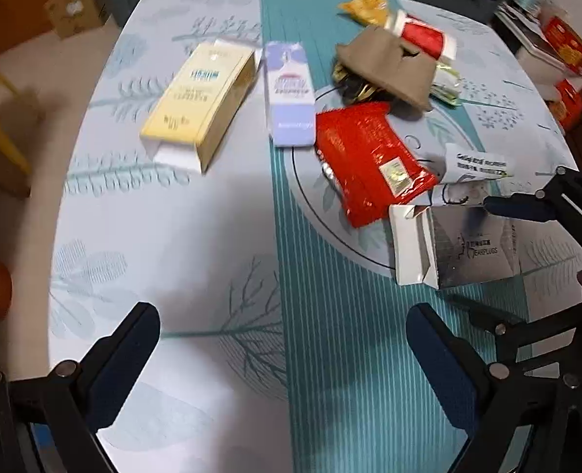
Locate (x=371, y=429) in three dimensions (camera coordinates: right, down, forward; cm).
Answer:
(5.7, 13.4, 17.1)

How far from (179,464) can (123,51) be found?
40.4cm

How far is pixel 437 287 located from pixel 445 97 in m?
0.209

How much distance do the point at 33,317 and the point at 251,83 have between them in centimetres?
106.3

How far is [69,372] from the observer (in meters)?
0.061

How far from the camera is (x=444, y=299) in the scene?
0.207 m

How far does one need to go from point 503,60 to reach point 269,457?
617 millimetres

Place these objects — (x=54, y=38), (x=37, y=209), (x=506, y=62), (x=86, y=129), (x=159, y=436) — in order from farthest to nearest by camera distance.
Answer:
(x=54, y=38) → (x=37, y=209) → (x=506, y=62) → (x=86, y=129) → (x=159, y=436)

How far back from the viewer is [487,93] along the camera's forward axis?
0.995ft

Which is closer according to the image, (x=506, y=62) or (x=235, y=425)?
(x=235, y=425)

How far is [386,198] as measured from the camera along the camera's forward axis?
0.699 ft

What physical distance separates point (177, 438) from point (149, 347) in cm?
11.2

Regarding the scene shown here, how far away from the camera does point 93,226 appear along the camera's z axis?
0.194 meters

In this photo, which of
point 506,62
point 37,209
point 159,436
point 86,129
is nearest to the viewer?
point 159,436

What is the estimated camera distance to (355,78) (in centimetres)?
22.2

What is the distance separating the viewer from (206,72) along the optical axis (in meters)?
0.201

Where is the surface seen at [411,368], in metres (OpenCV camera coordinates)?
(0.086, 0.095, 0.188)

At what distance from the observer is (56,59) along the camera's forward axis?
42.53 inches

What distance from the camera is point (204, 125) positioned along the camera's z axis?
184 mm

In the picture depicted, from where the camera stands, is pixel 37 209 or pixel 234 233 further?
pixel 37 209

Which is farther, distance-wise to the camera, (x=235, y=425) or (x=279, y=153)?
(x=279, y=153)

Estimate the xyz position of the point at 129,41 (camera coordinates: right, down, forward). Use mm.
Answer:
(-194, -233, 266)

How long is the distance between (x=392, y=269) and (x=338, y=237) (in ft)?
0.153
